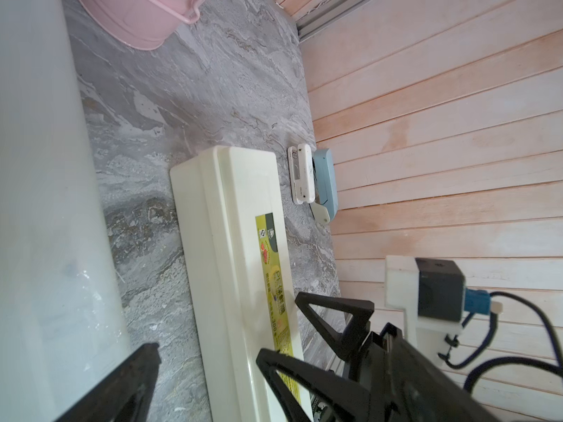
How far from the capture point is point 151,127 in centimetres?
23.5

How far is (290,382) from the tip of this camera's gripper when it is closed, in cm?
14.6

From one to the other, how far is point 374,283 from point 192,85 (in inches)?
24.05

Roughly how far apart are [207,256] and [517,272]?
627 mm

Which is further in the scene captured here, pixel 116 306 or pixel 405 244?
pixel 405 244

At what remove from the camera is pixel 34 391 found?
10.8cm

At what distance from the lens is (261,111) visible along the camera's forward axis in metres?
0.397

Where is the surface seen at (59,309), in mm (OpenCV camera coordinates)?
(-119, 49, 121)

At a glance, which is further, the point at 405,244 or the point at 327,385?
the point at 405,244

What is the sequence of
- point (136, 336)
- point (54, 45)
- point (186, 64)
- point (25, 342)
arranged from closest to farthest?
point (25, 342), point (54, 45), point (136, 336), point (186, 64)

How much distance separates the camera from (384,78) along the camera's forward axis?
552mm

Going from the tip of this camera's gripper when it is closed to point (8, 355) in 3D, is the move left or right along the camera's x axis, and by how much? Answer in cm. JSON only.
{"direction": "left", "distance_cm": 12.2}

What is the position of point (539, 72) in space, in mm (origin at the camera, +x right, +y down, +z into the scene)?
(455, -229, 441)

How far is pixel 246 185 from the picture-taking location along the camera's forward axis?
0.685 feet

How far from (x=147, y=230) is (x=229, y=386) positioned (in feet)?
0.542

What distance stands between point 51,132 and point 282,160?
1.111 ft

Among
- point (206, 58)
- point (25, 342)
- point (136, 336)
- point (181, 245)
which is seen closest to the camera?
point (25, 342)

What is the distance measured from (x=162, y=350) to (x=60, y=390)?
0.111 metres

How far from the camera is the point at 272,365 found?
0.172 m

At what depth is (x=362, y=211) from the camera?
63.6 centimetres

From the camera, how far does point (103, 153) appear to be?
19.7 centimetres

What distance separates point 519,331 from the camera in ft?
1.706

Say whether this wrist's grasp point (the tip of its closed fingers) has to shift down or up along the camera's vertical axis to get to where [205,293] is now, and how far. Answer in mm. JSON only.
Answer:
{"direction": "down", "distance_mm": 24}

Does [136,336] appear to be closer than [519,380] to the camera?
Yes

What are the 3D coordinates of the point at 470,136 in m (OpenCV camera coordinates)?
(0.386, -0.142, 0.501)

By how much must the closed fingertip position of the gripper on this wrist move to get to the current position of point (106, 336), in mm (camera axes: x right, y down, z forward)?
(-101, 18, 42)

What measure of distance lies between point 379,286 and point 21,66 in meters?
0.711
